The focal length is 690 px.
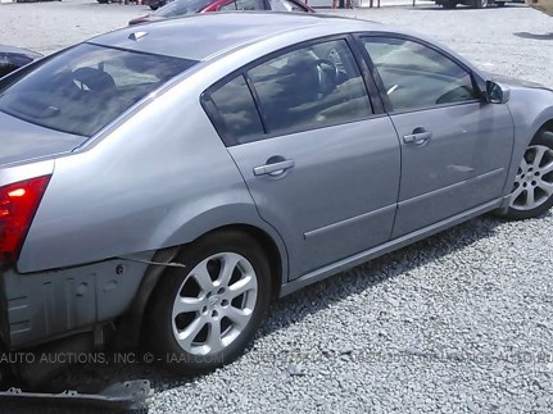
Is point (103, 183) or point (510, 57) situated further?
point (510, 57)

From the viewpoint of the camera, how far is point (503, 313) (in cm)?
386

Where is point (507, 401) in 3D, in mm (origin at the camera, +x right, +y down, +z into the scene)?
(1018, 861, 3086)

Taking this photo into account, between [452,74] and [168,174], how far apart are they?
2.30m

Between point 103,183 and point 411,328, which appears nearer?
point 103,183

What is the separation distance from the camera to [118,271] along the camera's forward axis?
2.73 m

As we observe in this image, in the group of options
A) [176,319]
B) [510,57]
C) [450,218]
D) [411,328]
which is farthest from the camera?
[510,57]

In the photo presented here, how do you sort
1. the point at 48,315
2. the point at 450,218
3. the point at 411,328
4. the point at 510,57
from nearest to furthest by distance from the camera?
the point at 48,315, the point at 411,328, the point at 450,218, the point at 510,57

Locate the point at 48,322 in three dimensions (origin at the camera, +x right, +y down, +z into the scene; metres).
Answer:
(-0.88, 0.44, 2.61)

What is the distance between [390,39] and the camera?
4115mm

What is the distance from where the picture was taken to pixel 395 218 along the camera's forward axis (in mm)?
3946

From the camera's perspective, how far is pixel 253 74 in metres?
3.35

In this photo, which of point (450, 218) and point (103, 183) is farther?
point (450, 218)

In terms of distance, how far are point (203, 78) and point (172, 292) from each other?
39.2 inches

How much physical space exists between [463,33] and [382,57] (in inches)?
676

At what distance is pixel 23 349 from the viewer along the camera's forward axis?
2.64 m

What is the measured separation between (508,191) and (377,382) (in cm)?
221

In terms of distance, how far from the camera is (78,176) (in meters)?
2.65

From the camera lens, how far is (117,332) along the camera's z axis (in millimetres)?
2893

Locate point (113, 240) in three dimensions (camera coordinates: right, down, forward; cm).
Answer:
(-64, 13, 269)

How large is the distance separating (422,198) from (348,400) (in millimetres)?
1469

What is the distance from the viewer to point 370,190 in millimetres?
3723

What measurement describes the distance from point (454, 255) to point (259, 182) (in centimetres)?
196
